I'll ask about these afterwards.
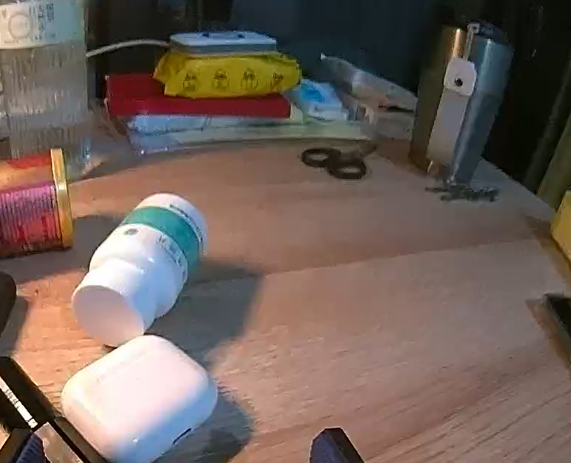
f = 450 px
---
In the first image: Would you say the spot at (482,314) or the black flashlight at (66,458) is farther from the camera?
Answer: The spot at (482,314).
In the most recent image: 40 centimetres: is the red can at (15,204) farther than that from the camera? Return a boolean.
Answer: False
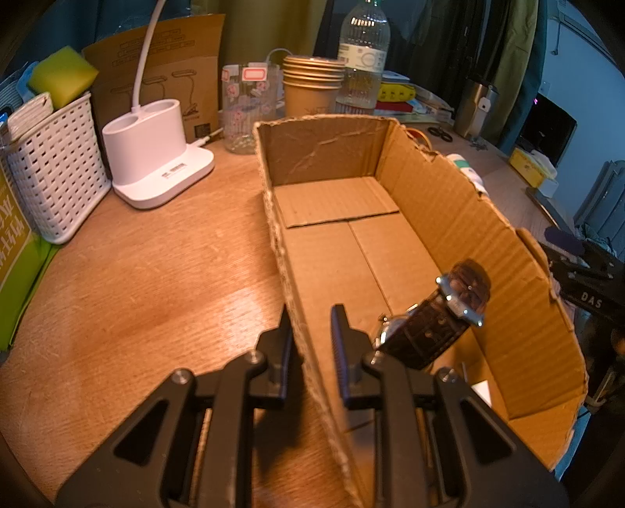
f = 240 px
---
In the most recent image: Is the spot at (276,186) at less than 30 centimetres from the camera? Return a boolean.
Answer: True
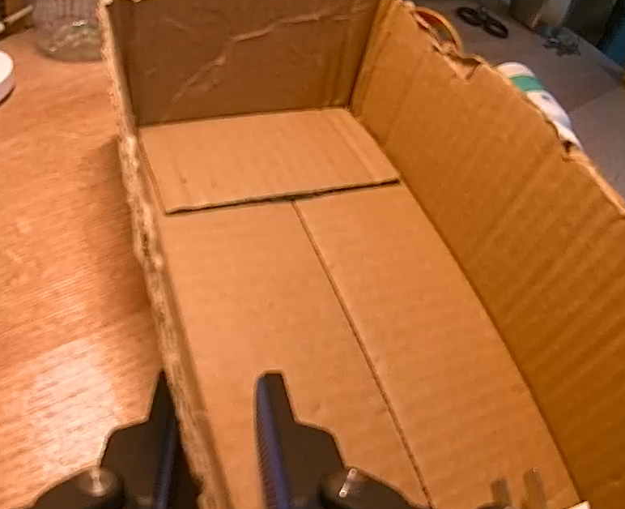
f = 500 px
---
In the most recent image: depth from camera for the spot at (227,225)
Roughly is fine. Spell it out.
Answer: Eighteen centimetres.
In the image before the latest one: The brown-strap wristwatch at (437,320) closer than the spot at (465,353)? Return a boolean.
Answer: True
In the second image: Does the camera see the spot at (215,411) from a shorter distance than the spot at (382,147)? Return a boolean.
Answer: True
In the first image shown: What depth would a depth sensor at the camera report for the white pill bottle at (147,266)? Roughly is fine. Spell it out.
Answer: Eighteen centimetres.
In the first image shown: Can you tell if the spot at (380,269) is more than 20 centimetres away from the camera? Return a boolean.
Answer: True
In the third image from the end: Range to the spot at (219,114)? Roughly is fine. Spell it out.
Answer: Forty-three centimetres.
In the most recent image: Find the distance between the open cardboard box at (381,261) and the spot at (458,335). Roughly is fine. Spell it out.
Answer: Four centimetres.
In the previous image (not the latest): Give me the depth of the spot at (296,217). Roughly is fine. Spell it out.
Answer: Nineteen centimetres.
